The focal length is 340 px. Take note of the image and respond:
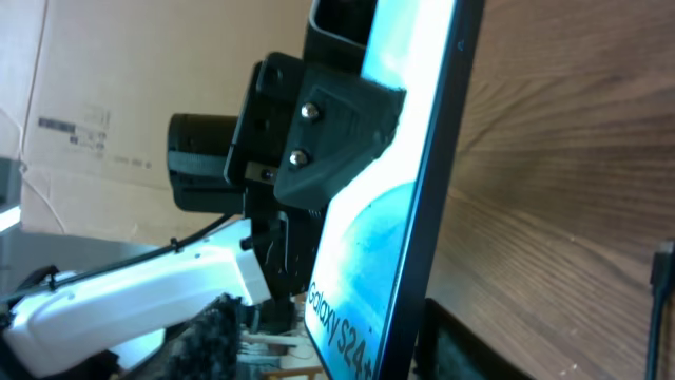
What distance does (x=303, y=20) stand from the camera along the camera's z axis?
2.742 ft

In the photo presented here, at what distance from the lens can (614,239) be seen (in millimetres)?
222

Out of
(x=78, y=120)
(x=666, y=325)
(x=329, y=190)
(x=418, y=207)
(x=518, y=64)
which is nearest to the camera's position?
(x=418, y=207)

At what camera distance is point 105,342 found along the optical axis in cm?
25.4

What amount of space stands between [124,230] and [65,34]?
1.455ft

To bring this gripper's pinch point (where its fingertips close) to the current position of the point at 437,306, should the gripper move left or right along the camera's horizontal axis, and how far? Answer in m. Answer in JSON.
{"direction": "right", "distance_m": 0.026}

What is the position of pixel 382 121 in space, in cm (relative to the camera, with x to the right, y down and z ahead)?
(1.4, -1.9, 10.1)

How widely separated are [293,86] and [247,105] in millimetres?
25

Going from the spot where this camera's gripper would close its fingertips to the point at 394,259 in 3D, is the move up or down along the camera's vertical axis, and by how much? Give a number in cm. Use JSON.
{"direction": "up", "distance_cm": 1.8}

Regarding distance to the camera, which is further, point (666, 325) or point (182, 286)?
point (182, 286)

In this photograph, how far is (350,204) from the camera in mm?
117

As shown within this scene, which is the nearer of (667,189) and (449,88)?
(449,88)

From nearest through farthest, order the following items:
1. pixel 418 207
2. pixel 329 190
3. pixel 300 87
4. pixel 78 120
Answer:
1. pixel 418 207
2. pixel 329 190
3. pixel 300 87
4. pixel 78 120

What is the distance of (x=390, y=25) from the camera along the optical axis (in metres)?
0.12

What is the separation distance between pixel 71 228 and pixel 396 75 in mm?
944

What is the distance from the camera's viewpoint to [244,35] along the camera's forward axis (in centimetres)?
80.6

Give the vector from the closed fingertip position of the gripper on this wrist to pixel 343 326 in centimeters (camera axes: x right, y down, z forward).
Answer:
(0.3, 0.5, 0.2)

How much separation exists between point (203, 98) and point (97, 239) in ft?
1.39

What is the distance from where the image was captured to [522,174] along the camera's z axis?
11.91 inches

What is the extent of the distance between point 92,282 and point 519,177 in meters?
0.36

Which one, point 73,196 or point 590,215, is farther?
point 73,196

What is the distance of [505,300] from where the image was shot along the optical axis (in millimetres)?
292

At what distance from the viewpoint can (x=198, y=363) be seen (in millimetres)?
61

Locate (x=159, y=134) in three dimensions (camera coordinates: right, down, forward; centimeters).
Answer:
(-40.6, -12.5, 79.2)

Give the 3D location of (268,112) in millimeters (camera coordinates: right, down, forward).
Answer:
(-32, -37, 169)

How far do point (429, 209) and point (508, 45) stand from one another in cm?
35.2

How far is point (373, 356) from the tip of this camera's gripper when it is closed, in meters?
0.02
